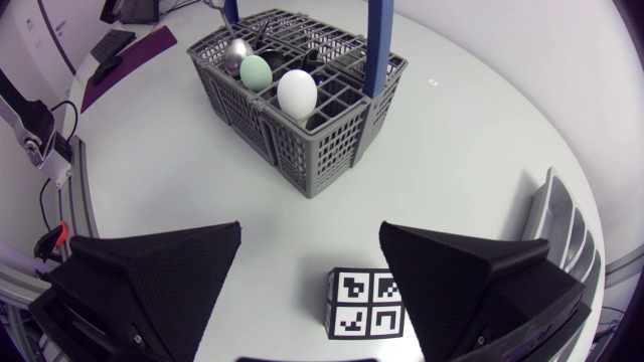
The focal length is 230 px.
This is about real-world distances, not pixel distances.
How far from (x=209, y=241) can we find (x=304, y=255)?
0.561 ft

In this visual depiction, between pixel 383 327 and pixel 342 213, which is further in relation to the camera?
pixel 342 213

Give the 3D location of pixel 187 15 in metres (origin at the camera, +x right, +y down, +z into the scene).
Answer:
(-0.446, -0.549, 0.588)

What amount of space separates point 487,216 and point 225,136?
38.4 centimetres

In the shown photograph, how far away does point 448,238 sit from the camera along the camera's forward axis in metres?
0.062

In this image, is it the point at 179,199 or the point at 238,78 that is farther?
the point at 179,199

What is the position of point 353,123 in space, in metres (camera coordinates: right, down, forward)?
(0.034, -0.038, 0.185)

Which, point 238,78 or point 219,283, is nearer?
point 219,283

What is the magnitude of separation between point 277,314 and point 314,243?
0.086 metres

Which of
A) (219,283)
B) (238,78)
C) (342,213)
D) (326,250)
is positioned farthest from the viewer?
(342,213)

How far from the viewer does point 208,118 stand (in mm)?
323

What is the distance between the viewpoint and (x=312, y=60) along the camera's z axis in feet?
0.629

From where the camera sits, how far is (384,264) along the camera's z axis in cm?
22.1

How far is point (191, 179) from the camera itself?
0.271 meters

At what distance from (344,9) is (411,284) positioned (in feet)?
2.262

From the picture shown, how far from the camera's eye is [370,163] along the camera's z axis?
28.3 cm

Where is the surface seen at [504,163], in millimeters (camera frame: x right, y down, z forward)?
(322, -10, 284)

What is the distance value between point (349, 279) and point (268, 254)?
0.100 m

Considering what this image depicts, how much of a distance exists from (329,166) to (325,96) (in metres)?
0.073

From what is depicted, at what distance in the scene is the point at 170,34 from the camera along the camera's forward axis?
0.506m

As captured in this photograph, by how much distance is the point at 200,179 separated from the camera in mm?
271

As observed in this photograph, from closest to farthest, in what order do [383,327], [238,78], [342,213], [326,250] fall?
[383,327]
[238,78]
[326,250]
[342,213]

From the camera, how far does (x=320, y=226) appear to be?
24.3 centimetres
